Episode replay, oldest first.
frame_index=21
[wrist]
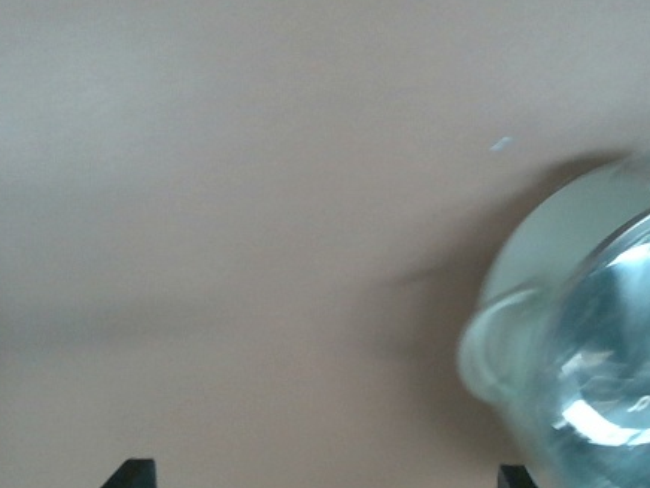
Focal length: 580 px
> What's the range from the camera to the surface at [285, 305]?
46.7 cm
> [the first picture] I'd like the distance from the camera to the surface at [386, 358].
47.5 cm
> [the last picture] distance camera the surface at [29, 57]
43.3 cm
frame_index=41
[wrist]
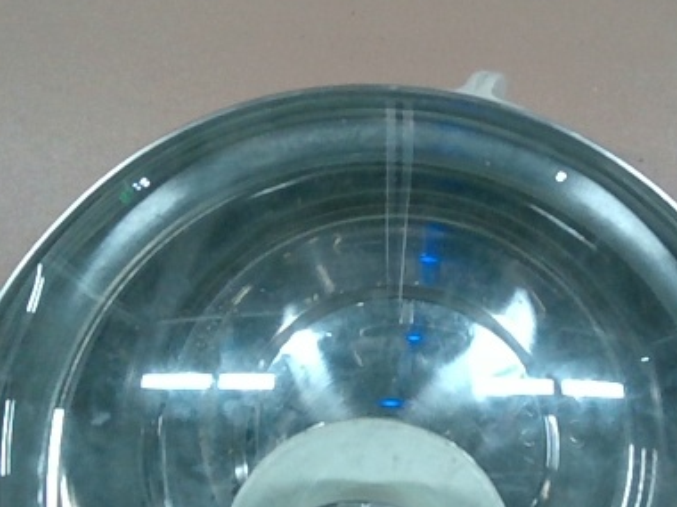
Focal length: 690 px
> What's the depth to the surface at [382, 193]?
19.8 cm
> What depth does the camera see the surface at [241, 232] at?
20.5 cm
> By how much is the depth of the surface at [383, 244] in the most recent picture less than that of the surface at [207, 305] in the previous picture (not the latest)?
26.6 cm
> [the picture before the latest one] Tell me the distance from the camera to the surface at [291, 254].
45.9 cm
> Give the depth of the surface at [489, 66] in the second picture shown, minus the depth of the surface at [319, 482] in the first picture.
-17.2 cm
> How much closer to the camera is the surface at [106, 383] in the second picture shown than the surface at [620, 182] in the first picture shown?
16.1 cm
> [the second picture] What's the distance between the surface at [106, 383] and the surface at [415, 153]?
11.1 cm
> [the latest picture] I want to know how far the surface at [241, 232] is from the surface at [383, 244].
4.1 cm
